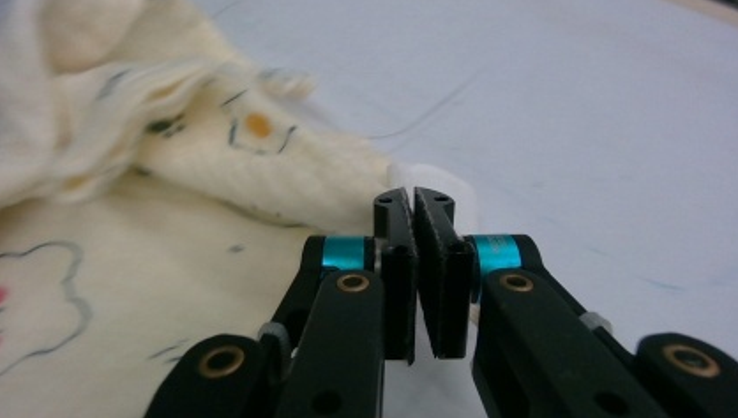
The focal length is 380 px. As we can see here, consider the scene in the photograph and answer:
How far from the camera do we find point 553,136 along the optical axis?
0.582ft

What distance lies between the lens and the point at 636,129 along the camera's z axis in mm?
181

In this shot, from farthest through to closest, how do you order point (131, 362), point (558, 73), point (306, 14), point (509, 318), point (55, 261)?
point (306, 14)
point (558, 73)
point (55, 261)
point (131, 362)
point (509, 318)

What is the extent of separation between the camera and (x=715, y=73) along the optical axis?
0.206 metres

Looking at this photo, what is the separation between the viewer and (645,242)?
148mm

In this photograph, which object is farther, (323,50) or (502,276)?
(323,50)

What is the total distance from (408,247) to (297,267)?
55 mm

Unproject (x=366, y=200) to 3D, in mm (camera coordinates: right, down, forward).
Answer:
(-1, -3, 128)

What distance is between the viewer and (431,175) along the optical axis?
0.522 ft

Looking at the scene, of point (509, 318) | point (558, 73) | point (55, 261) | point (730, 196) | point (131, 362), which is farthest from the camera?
point (558, 73)

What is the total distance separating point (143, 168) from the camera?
14.1 centimetres

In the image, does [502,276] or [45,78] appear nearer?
[502,276]

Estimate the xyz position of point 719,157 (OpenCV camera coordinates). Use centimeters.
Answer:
(16.0, -2.3, 17.3)

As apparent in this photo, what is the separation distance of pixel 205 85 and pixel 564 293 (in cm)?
13.7

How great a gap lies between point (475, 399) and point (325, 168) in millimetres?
87

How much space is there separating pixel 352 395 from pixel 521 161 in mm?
146

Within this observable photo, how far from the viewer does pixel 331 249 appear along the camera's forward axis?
0.085 metres

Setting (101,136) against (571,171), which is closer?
(101,136)

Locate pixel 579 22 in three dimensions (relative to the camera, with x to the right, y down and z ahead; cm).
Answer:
(12.8, -11.3, 23.0)

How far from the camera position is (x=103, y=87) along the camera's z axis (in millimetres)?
137

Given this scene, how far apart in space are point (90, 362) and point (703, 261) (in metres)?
0.205

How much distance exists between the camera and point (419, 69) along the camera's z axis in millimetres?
200

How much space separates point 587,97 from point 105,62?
0.218 m
